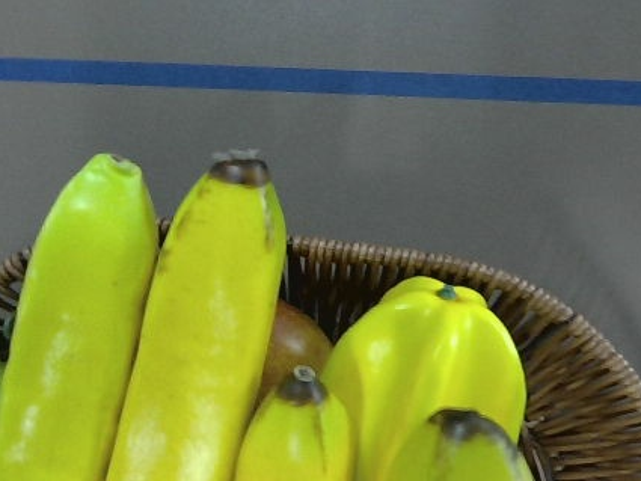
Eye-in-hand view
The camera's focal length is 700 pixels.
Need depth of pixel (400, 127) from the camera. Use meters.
0.296 m
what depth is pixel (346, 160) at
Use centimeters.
29.9 cm
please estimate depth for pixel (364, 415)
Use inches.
8.4 in
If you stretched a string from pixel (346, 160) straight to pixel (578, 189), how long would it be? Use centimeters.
9.9 cm
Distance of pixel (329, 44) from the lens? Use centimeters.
30.0 cm
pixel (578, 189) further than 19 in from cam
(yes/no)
No
